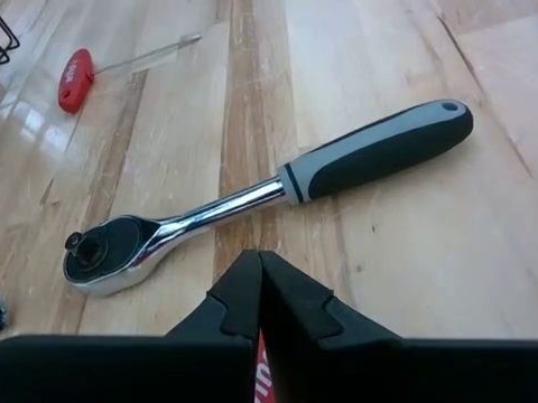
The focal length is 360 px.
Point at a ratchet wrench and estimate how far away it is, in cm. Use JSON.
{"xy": [267, 202], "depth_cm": 16.7}
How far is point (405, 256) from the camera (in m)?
0.143
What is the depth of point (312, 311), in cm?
6.7
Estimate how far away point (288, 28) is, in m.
0.253
